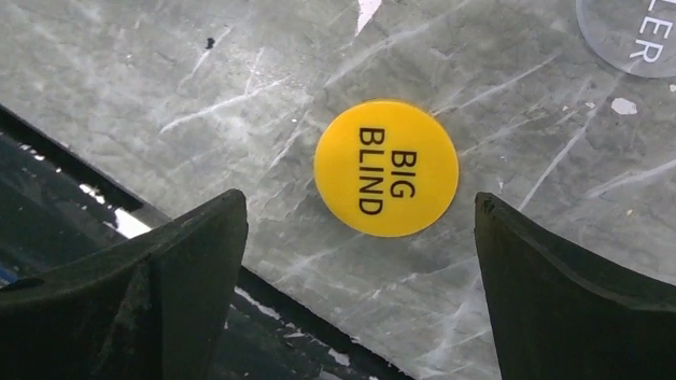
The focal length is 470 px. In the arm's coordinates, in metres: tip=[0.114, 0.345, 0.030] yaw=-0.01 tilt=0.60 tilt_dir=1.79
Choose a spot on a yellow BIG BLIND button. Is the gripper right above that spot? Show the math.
Yellow BIG BLIND button: pixel (385, 168)
Spot straight below the gripper: (367, 184)
Error right in the picture ≈ 0.007 m
Error up in the picture ≈ 0.006 m
Picture right, in the arm's axes = (cos(yaw), sin(yaw)) = (cos(-0.01), sin(-0.01)) = (1.000, -0.010)
Picture up, in the arm's axes = (-sin(yaw), cos(yaw)) = (0.010, 1.000)
Move = error right × picture right + error up × picture up = 0.007 × (1.000, -0.010) + 0.006 × (0.010, 1.000) = (0.007, 0.006) m
Target = tip + move = (0.114, 0.345) + (0.007, 0.006) = (0.121, 0.351) m
Length of the move = √(0.007² + 0.006²) = 0.009 m
Lined up (within 0.02 m)? 0.009 < 0.02, so yes
